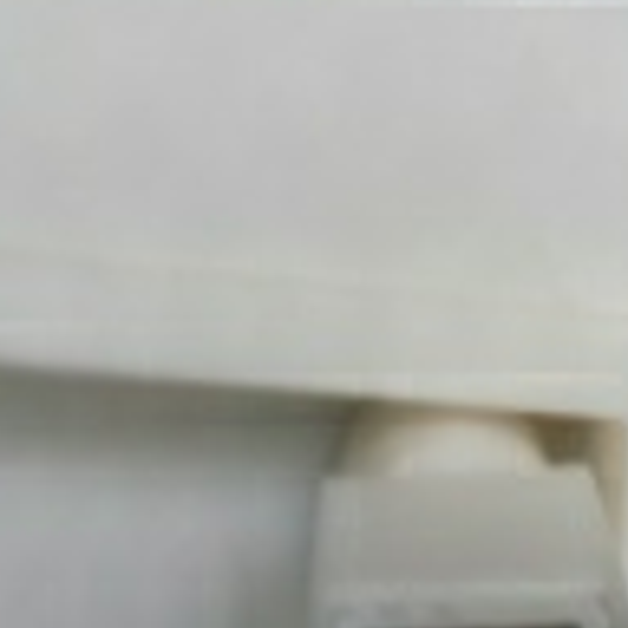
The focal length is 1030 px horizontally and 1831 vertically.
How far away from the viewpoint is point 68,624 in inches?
5.75

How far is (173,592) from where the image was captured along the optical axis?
14.4cm

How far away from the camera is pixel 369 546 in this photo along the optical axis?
0.096 metres

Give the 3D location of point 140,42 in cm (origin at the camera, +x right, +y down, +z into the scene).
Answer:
(-1.8, -1.6, 11.0)

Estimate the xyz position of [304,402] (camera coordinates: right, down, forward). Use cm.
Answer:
(-0.1, 0.7, 13.9)

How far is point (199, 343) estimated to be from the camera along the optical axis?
4.47 inches

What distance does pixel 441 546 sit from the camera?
9.5cm

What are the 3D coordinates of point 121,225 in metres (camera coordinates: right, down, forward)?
(-0.020, -0.005, 0.113)

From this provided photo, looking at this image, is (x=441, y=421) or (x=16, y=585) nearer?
(x=441, y=421)

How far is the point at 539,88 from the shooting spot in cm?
10.8

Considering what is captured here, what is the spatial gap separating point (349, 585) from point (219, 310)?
0.029 m

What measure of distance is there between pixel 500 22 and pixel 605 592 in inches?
1.47

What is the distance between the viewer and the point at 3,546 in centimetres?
14.5

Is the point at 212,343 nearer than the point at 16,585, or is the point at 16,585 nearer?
the point at 212,343

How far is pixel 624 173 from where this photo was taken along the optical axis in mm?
108

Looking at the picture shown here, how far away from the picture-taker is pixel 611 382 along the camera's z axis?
111mm

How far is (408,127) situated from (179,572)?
0.055 metres

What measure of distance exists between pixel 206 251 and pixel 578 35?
4.2cm

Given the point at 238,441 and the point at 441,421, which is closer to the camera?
the point at 441,421

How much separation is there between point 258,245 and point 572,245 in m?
0.034
